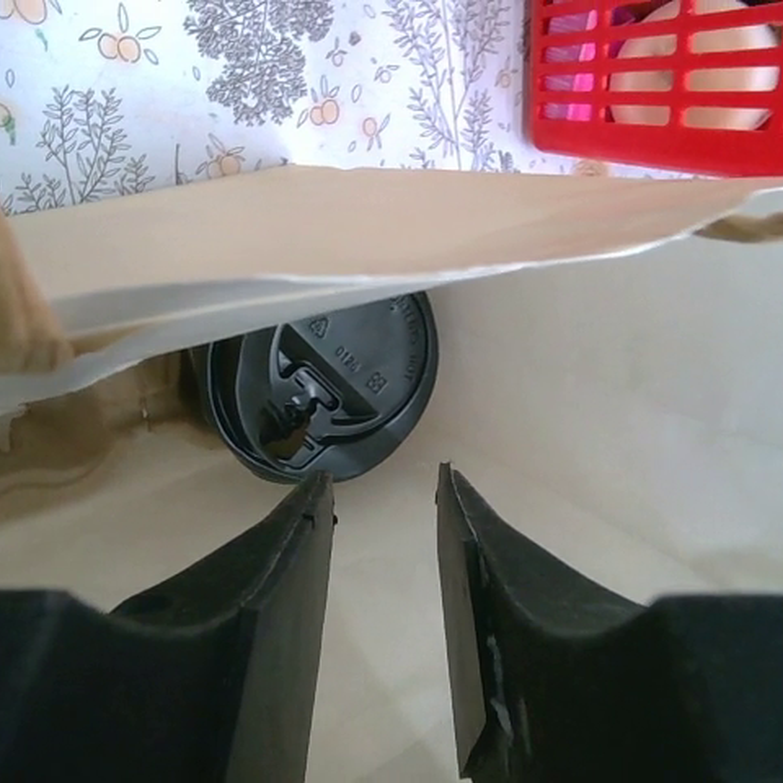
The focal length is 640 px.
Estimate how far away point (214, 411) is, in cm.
20.3
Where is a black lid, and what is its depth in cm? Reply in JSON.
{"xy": [322, 392], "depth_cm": 21.9}
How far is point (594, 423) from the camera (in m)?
0.184
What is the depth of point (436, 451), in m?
0.245
